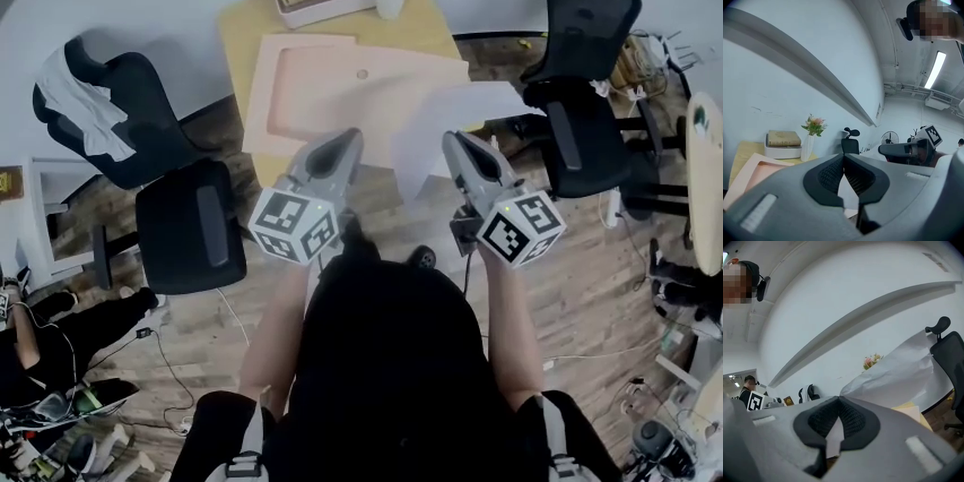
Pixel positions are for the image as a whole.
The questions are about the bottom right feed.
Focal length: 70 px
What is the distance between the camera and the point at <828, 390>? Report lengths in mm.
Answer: 921 millimetres
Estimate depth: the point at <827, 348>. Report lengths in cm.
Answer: 85.7 centimetres
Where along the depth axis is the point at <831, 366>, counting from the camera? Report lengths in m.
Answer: 0.868 metres
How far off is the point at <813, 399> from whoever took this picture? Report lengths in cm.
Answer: 82.6 centimetres
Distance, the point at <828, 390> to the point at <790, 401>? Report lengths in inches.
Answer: 45.8 inches
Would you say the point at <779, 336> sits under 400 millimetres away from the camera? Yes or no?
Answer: no
